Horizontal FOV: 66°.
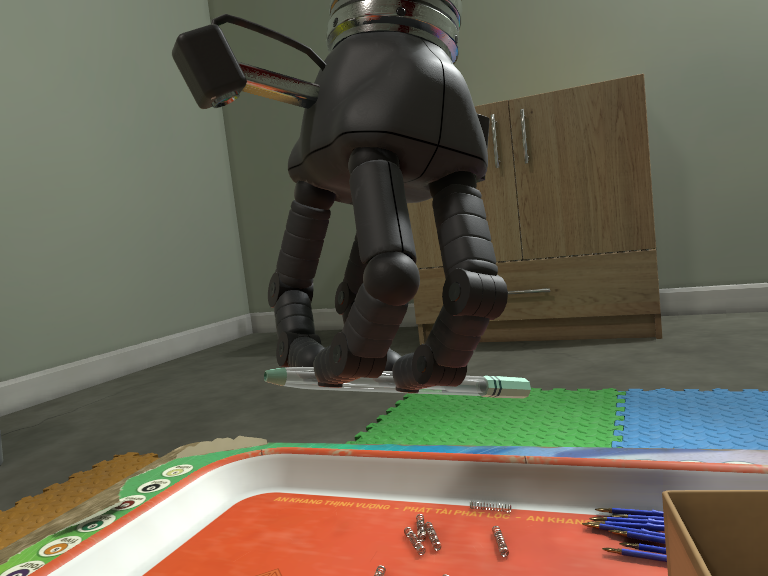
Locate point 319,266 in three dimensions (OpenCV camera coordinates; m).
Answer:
(-0.301, -0.100, 2.750)

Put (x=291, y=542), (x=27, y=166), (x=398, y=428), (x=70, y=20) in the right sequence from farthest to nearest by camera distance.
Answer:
(x=70, y=20) → (x=27, y=166) → (x=398, y=428) → (x=291, y=542)

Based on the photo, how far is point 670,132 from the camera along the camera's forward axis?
6.919 feet

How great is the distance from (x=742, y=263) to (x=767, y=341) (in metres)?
0.52

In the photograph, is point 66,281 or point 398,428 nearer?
point 398,428

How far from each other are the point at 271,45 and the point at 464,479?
2699 mm

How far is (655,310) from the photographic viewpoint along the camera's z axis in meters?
1.80

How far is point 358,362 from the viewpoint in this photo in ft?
0.69

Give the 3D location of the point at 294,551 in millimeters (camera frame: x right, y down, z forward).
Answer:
(-49, 145, 324)

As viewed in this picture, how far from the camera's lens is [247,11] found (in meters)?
2.73

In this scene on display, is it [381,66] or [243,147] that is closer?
[381,66]

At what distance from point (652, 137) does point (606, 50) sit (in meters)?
0.36

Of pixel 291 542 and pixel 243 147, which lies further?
pixel 243 147

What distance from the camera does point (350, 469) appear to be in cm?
39.8

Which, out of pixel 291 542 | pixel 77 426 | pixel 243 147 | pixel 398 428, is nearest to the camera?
pixel 291 542

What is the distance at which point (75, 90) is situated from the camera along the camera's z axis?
2.11m

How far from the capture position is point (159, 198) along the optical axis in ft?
8.01

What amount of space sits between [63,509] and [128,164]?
1616 mm

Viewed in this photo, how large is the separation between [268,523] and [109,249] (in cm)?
208.8

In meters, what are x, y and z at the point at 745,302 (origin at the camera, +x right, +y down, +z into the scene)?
(1.271, 0.051, 2.072)

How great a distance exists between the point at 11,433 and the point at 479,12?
2.14 metres

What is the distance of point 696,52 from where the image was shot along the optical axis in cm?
204.6

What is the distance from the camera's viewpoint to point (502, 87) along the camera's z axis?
91.32 inches
